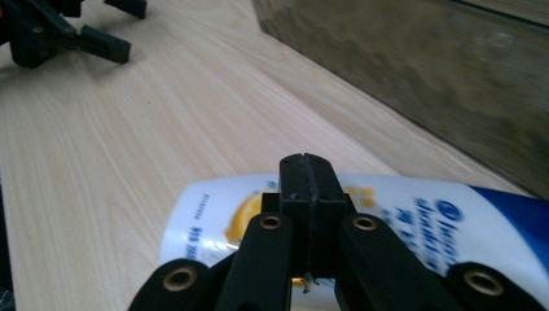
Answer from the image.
[request] What depth does the camera see the bottle at (x=414, y=214) at?
(a) 24 mm
(b) 188 mm
(c) 95 mm
(d) 47 mm
[reply] (c)
[request] Find the depth of the point at (x=272, y=104).
(a) 207 mm
(b) 67 mm
(c) 118 mm
[reply] (a)
[request] which one closer to camera, the point at (x=355, y=119) or the point at (x=360, y=23)?
(a) the point at (x=355, y=119)
(b) the point at (x=360, y=23)
[reply] (b)
[request] please estimate depth for the point at (x=355, y=17)
(a) 153 mm
(b) 94 mm
[reply] (a)
[request] Which lies at the greater depth: the point at (x=418, y=274) or the point at (x=319, y=275)?
(a) the point at (x=319, y=275)
(b) the point at (x=418, y=274)
[reply] (a)
